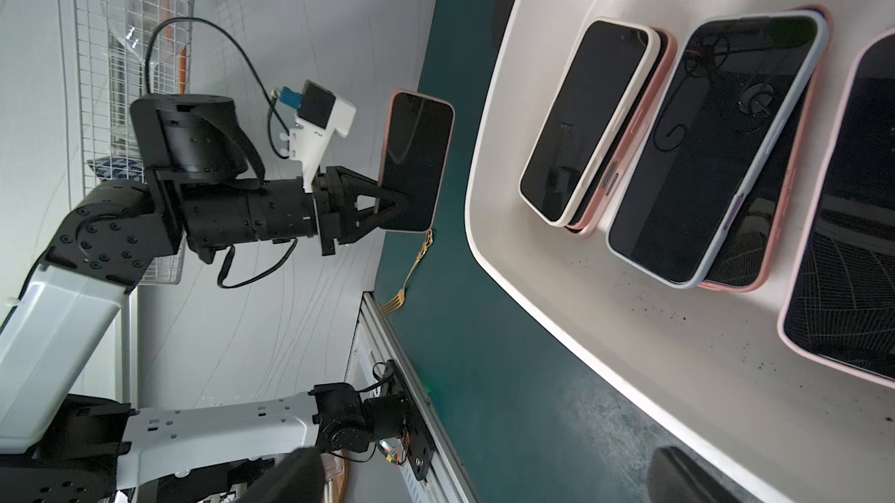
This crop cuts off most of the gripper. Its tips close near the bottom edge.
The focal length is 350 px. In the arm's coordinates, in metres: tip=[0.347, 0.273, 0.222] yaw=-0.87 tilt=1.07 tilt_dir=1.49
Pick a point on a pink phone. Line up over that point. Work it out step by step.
Pink phone: pixel (873, 317)
Where the gripper would land: (690, 418)
Offset right in the picture: about 0.064 m
Offset up in the picture: about 0.045 m
Picture right, in the arm's axes = (cos(yaw), sin(yaw)) = (cos(-0.87), sin(-0.87)) = (0.645, -0.764)
Picture up, in the arm's axes = (-sin(yaw), cos(yaw)) = (0.764, 0.645)
Move = offset right * picture right + offset up * picture up = 0.064 * (0.645, -0.764) + 0.045 * (0.764, 0.645) = (0.076, -0.020) m
Target = tip + move = (0.347, 0.273) + (0.076, -0.020) = (0.423, 0.253) m
Length of the move = sqrt(0.076^2 + (-0.020)^2) = 0.079 m
Lined up before moving (within 0.02 m)? 0.079 >= 0.02, so no
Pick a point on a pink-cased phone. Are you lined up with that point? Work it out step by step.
Pink-cased phone: pixel (622, 160)
Where the gripper would land: (690, 418)
Offset right in the picture: about -0.049 m
Offset up in the picture: about 0.165 m
Picture right, in the arm's axes = (cos(yaw), sin(yaw)) = (cos(-0.87), sin(-0.87)) = (0.645, -0.764)
Picture up, in the arm's axes = (-sin(yaw), cos(yaw)) = (0.764, 0.645)
Move = offset right * picture right + offset up * picture up = -0.049 * (0.645, -0.764) + 0.165 * (0.764, 0.645) = (0.094, 0.144) m
Target = tip + move = (0.347, 0.273) + (0.094, 0.144) = (0.441, 0.417) m
Length of the move = sqrt(0.094^2 + 0.144^2) = 0.172 m
Lined up (within 0.02 m)? 0.172 >= 0.02, so no
